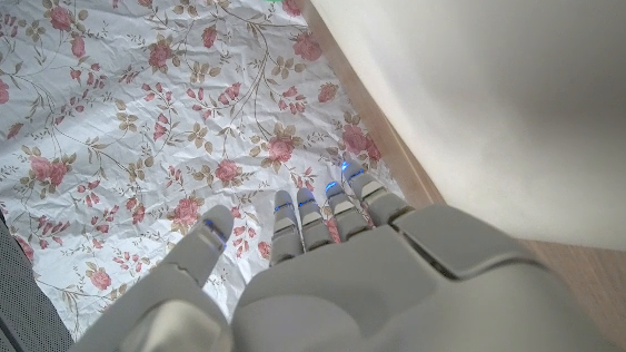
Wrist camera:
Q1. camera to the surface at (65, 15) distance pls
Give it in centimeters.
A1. 56.2 centimeters

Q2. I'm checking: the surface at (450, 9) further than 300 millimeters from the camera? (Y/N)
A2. N

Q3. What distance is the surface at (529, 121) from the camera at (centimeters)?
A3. 11.4 centimeters

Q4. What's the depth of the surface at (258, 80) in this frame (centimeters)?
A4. 52.5 centimeters

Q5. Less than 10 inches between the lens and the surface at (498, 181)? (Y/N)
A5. Y

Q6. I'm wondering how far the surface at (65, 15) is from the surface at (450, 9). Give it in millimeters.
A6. 796 millimeters

